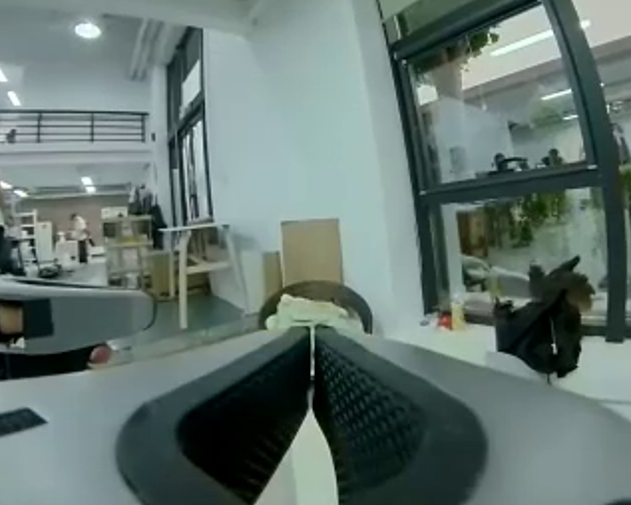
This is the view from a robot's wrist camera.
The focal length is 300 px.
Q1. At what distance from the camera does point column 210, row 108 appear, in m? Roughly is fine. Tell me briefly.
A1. I'd estimate 3.1 m.

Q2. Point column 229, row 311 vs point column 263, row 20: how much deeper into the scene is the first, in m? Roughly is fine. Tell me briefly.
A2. Point column 229, row 311 sits 0.6 m further back.

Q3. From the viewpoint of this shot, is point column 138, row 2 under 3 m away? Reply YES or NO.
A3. YES

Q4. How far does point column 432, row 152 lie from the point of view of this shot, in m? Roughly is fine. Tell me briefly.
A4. The camera is 1.5 m from point column 432, row 152.

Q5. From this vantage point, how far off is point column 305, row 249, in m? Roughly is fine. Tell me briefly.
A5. It's 2.0 m away.

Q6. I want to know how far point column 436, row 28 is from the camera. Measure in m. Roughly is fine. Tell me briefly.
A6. That's 1.2 m.

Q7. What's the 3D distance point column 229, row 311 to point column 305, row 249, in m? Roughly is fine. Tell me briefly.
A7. Roughly 1.0 m.

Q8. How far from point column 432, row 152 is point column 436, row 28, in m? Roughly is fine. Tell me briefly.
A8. I'd say 0.7 m.

